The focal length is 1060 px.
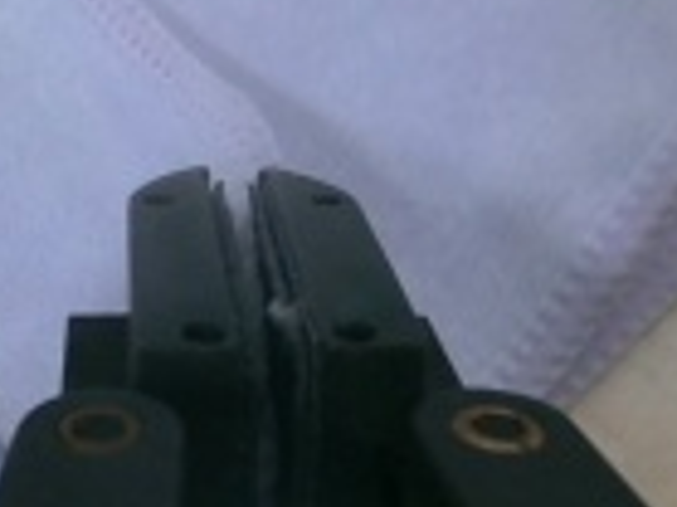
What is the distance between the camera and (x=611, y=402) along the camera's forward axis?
0.12 meters

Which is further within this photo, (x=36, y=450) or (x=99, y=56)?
(x=99, y=56)

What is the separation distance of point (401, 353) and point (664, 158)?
44 millimetres

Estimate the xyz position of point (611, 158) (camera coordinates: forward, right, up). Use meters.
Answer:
(0.114, 0.027, 0.010)

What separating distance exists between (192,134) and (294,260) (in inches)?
1.90

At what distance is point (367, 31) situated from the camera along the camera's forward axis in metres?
0.14

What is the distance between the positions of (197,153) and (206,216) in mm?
36

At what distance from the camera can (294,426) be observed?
83mm

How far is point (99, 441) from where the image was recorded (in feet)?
0.23

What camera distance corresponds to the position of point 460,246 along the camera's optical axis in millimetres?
122

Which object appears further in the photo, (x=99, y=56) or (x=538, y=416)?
(x=99, y=56)

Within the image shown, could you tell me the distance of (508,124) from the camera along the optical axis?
0.411ft

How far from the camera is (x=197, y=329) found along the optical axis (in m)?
0.08

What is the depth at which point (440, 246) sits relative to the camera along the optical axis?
0.12 metres

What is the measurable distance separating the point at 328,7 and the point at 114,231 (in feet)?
0.15

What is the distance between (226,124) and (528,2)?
39 millimetres

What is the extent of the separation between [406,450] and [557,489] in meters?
0.01

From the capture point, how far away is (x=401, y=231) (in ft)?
0.42

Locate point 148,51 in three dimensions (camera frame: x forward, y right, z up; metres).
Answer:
(0.142, -0.026, 0.028)

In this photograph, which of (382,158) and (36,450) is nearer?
(36,450)

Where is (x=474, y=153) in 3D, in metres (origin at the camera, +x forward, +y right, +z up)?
(0.126, 0.015, 0.012)
